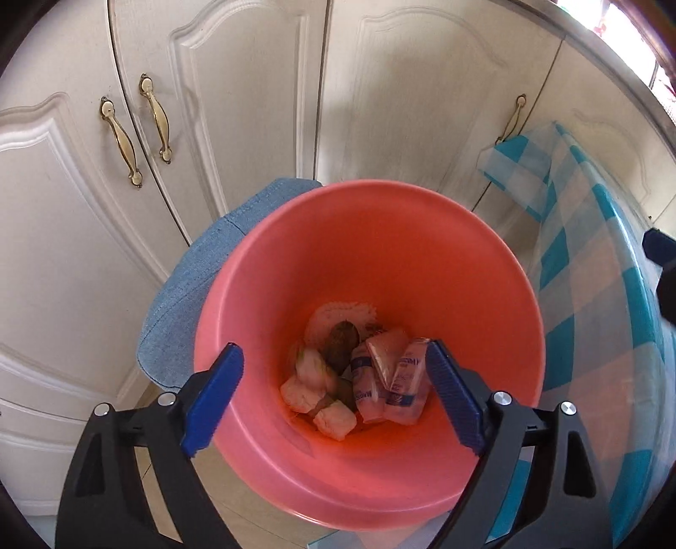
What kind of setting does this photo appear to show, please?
A room with pale cabinets, possibly a kitchen.

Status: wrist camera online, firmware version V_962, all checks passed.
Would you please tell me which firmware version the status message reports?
The status message reports firmware version V_962.

The surface at (210, 296) and the spot at pixel (311, 365): which one is nearer to the camera?
The surface at (210, 296).

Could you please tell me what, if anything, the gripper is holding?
The gripper does not appear to be holding anything; its fingers are open.

The surface at (511, 304) and the surface at (348, 267): which one is nearer to the camera?
The surface at (511, 304).

camera-to-salmon-pink trash bucket at pixel (423, 237) minus camera-to-blue cloth-covered seat at pixel (199, 275)? (in metres)
About 0.045 metres.

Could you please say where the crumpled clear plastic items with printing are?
They are at the bottom of the round pinkish-orange tub.

